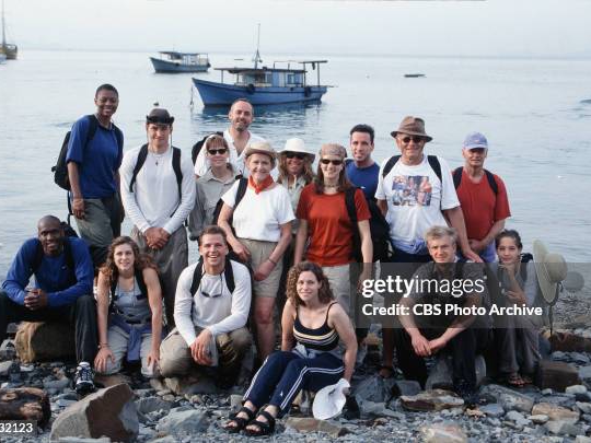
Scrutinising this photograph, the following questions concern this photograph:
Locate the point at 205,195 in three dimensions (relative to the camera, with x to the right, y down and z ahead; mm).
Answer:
(-828, -241, 7501)

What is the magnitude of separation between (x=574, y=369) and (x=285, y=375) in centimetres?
266

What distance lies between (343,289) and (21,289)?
8.81 ft

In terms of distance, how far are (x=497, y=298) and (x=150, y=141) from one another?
3293 mm

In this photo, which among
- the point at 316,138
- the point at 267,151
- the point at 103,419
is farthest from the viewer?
the point at 316,138

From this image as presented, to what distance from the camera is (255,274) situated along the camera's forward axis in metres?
6.83

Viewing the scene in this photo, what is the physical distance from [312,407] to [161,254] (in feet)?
6.96

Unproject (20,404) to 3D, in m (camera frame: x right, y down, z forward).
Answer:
(-1.92, 1.27, 5.69)

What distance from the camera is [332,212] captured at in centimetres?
670

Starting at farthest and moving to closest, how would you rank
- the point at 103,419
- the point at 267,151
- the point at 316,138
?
1. the point at 316,138
2. the point at 267,151
3. the point at 103,419

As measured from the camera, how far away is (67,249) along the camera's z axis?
22.7 ft

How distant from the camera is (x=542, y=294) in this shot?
23.2 ft

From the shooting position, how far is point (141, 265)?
22.4ft

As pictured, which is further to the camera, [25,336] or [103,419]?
[25,336]

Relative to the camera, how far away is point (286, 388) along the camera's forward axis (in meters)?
5.98

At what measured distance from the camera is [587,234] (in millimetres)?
18350

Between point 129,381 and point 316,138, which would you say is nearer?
point 129,381

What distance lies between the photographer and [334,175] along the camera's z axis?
6.66m

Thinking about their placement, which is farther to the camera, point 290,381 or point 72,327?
point 72,327

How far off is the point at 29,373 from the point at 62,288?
0.83 m

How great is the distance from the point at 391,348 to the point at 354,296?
56cm

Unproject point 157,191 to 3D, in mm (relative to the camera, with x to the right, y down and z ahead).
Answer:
(-1230, -263, 7264)

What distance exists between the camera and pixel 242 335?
6.63 meters
